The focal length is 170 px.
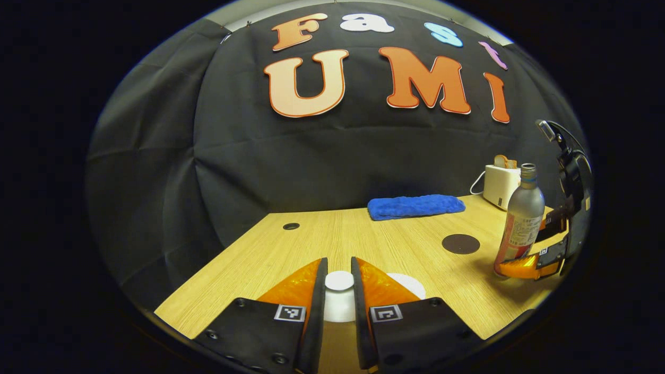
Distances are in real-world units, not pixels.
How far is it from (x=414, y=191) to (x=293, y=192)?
441 mm

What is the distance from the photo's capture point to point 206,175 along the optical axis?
0.518 metres

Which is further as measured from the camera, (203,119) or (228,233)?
(228,233)

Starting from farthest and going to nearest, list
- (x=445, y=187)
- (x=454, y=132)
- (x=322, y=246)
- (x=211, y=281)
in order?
(x=445, y=187), (x=454, y=132), (x=322, y=246), (x=211, y=281)

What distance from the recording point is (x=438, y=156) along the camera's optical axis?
0.499 metres

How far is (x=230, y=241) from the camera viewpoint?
596 millimetres

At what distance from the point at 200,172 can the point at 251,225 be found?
0.322 m

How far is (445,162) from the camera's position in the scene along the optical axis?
1.647 ft

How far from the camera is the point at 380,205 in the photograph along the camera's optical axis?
53.5 centimetres

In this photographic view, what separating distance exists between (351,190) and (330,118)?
0.952 ft

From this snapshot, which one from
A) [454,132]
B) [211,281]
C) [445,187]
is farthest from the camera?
[445,187]

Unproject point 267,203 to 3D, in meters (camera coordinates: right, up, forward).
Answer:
(-0.254, -0.075, 0.621)

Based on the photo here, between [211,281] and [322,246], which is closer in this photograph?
[211,281]

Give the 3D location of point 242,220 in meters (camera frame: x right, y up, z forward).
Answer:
(-0.368, -0.156, 0.603)

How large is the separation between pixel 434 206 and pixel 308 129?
50.0 cm

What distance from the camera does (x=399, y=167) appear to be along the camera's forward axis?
53.7 centimetres

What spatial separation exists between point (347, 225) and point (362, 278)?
1.273ft

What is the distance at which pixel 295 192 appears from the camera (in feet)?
1.981

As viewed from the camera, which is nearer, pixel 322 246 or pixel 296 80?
pixel 322 246

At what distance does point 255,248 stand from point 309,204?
0.290 m

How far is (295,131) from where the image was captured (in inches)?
20.98

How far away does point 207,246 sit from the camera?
48.7cm

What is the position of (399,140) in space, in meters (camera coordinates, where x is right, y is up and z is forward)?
(0.221, 0.175, 0.503)
